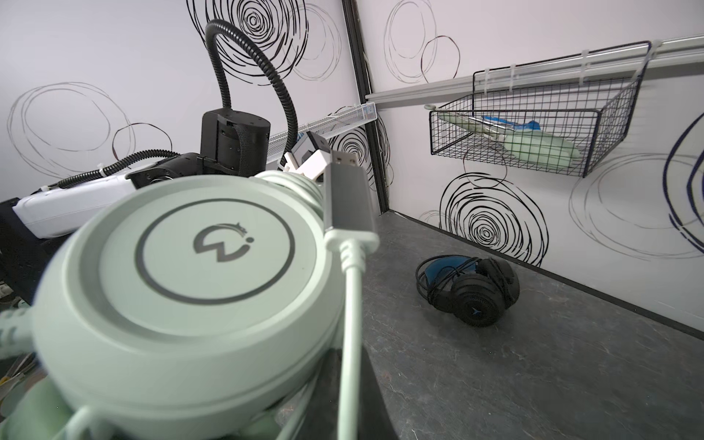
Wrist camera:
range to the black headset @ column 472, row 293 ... 48.1cm
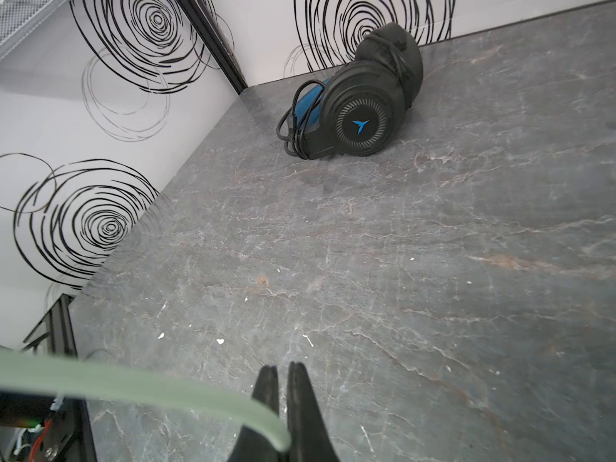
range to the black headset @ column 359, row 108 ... 30.0cm
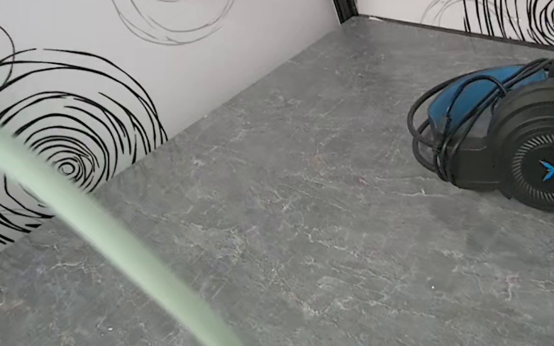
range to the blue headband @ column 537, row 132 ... 32.8cm
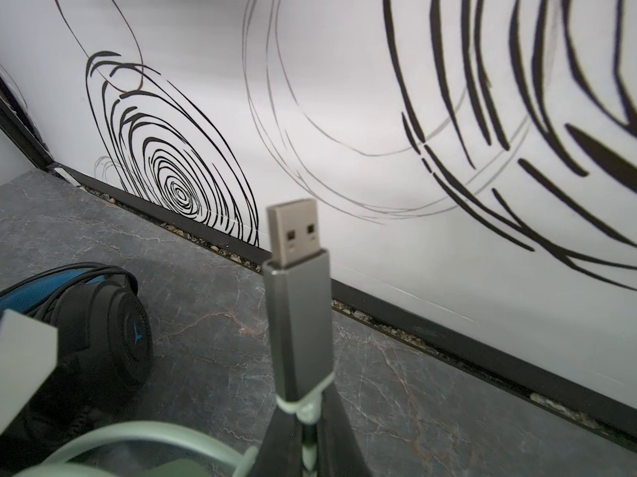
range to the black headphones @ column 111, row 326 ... 19.1cm
